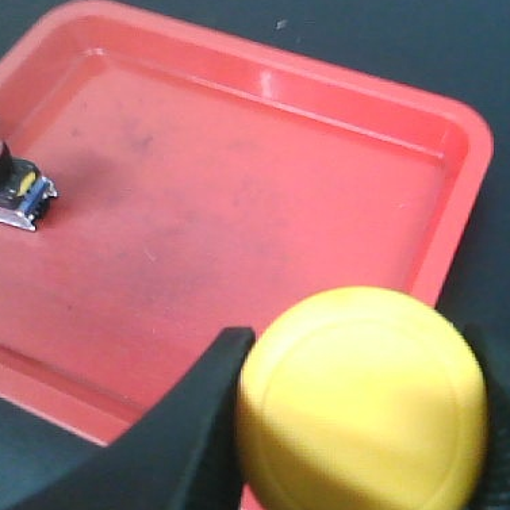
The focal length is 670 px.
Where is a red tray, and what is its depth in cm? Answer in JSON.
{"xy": [240, 177], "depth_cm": 43.6}
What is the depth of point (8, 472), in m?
0.34
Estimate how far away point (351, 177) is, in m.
0.43
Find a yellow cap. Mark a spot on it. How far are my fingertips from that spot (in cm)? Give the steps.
Where the fingertips would meet: pixel (356, 377), depth ~ 12.0 cm
Yellow cap: pixel (363, 407), depth ~ 9.4 cm
Forward = object depth - fingertip depth = 9.4 - 12.0 = -2.6 cm
Right of the fingertips ~ 0.1 cm
Down from the fingertips ~ -0.2 cm
Straight-line distance = sqrt(forward**2 + right**2 + down**2) = sqrt((-2.6)**2 + 0.1**2 + (-0.2)**2) = 2.6 cm
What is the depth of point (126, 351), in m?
0.37
